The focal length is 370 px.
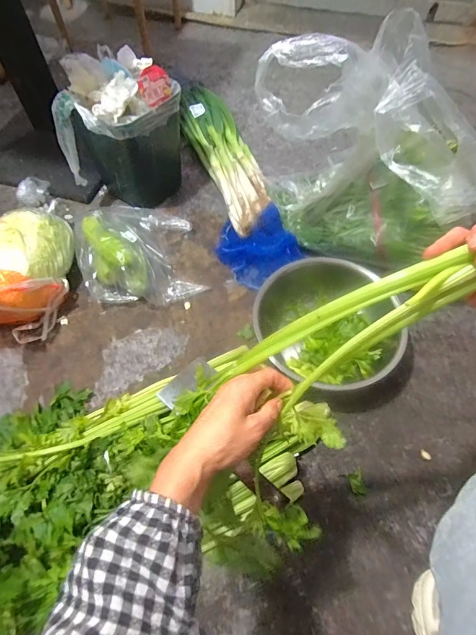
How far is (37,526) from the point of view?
1.884ft

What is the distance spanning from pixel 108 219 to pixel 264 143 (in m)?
0.62

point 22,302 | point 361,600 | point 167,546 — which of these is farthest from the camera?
point 22,302

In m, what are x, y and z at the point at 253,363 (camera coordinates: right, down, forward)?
(0.016, 0.049, 0.394)

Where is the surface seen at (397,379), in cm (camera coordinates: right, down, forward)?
(35.1, 13.7, 81.3)

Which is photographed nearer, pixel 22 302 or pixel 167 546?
pixel 167 546

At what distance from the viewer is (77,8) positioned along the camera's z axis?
1843 millimetres

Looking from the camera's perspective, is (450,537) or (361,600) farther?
(361,600)

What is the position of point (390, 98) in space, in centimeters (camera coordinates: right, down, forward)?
(26.4, -37.8, 64.0)

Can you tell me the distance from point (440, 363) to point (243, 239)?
547 mm

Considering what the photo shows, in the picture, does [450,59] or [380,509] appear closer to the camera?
[380,509]

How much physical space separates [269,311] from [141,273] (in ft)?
1.03

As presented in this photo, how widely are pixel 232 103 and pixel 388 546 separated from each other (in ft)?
4.67

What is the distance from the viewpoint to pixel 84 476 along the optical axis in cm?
63.1

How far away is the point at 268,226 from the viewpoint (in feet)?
3.04

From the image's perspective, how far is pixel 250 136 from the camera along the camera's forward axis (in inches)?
50.02

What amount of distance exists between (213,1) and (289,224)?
1459mm

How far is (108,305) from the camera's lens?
902 millimetres

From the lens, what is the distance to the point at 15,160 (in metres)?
1.15

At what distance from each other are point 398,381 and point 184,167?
899 mm

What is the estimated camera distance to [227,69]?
4.963ft

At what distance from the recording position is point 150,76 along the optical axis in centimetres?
88.5

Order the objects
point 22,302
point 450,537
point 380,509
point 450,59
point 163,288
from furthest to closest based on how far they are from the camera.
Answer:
point 450,59 > point 163,288 > point 22,302 > point 380,509 > point 450,537
